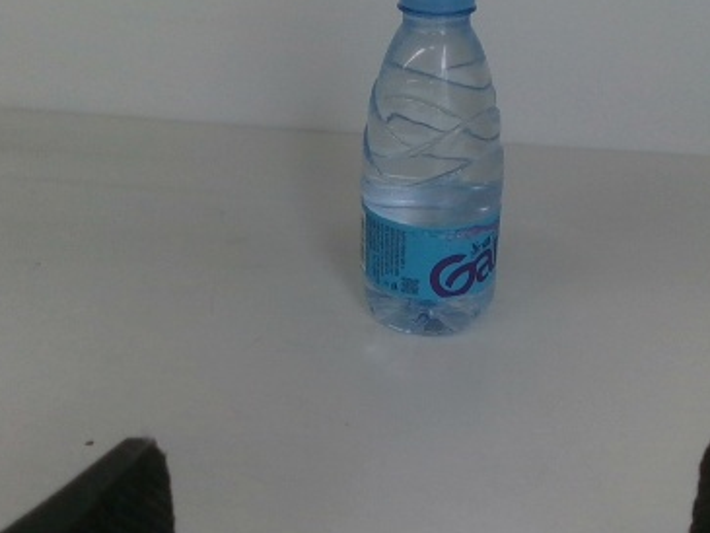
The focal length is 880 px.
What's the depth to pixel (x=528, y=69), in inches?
23.8
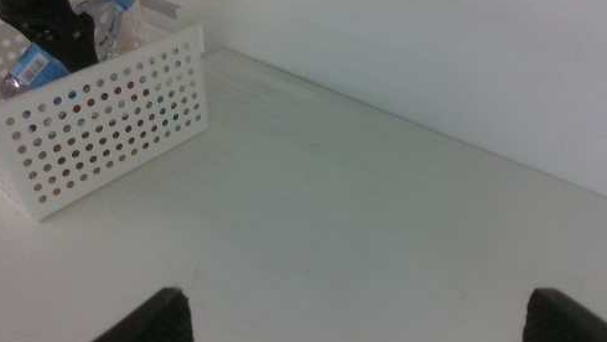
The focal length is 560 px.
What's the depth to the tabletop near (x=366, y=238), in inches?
22.2
